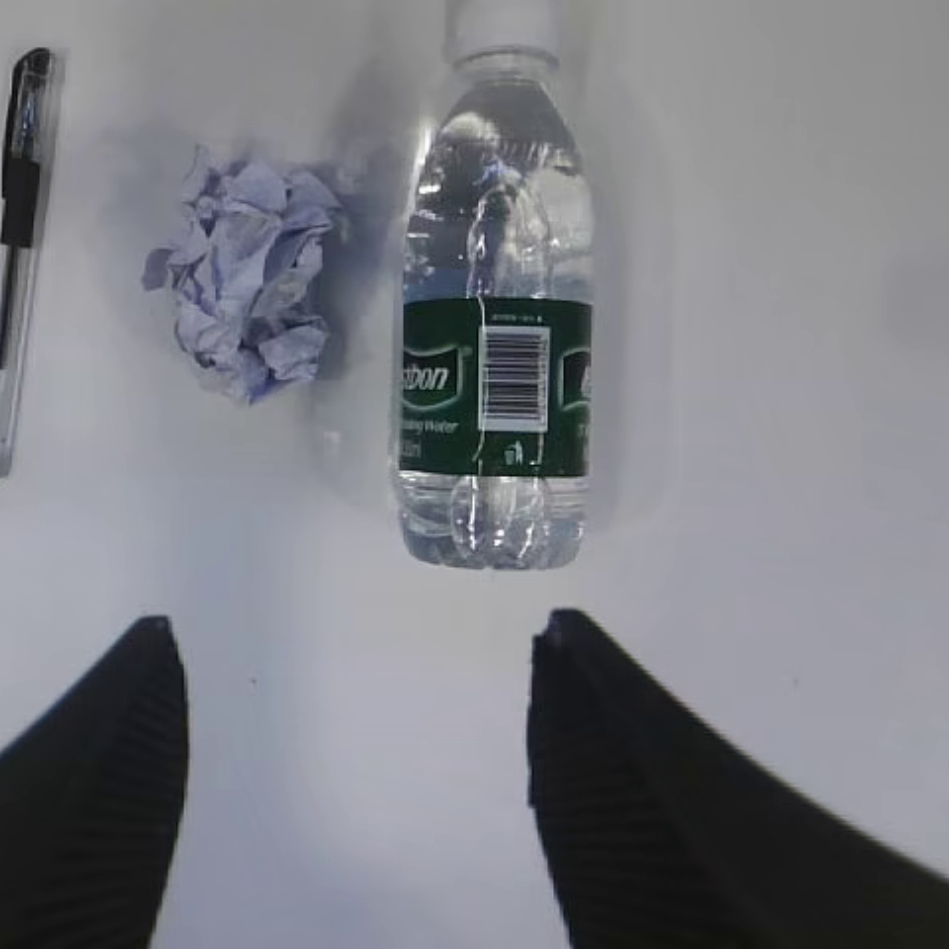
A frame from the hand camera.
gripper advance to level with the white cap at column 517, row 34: 22.2 cm.
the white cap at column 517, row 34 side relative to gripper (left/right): Right.
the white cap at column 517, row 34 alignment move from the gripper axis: 5.5 cm right / 6.2 cm up.
